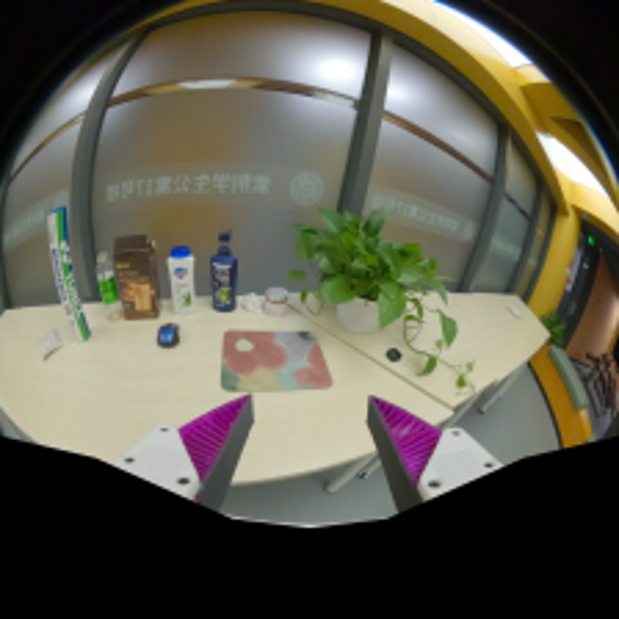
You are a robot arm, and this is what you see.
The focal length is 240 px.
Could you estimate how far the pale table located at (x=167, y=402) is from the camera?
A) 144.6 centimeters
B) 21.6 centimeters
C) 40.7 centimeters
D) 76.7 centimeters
C) 40.7 centimeters
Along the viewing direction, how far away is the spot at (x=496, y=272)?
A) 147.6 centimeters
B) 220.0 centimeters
A) 147.6 centimeters
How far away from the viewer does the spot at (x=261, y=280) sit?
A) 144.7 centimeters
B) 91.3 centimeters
B) 91.3 centimeters
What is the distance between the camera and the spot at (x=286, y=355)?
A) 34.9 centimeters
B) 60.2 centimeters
B) 60.2 centimeters
